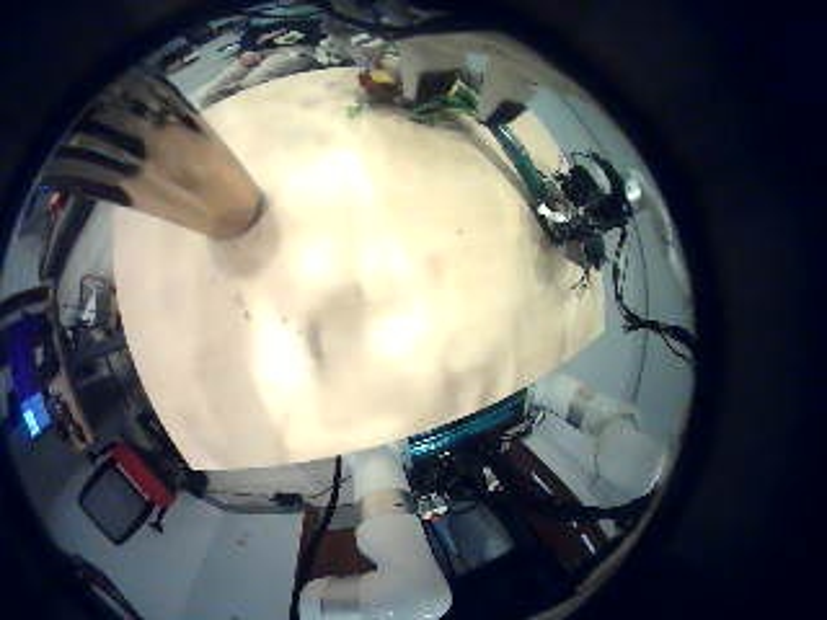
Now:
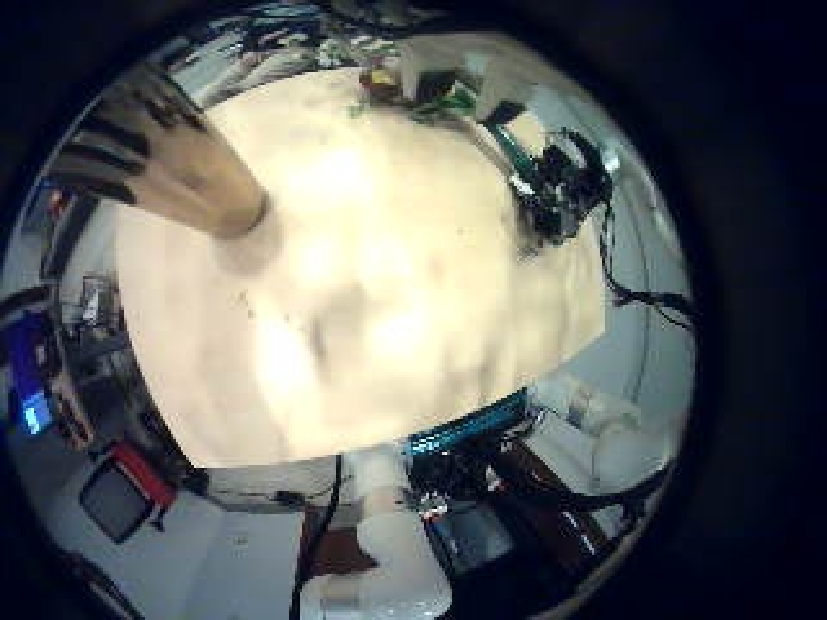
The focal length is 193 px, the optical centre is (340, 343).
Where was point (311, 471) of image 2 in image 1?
[310, 472]
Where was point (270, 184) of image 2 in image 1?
[266, 184]
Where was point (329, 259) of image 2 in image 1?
[327, 259]
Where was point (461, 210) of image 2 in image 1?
[460, 210]
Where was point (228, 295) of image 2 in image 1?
[225, 296]
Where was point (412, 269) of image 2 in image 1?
[411, 270]
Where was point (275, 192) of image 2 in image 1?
[272, 192]
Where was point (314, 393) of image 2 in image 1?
[312, 395]
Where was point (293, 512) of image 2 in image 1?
[292, 513]
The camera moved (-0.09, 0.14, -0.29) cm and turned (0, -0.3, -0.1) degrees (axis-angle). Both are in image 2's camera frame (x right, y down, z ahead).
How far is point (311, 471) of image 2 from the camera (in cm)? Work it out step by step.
In image 1: (310, 472)
Lens distortion: too large to triangulate
Depth by eye ~ 122.5 cm
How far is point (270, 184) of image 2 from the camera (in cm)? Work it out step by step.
In image 1: (266, 184)
Lens distortion: too large to triangulate
Depth by eye ~ 21.6 cm
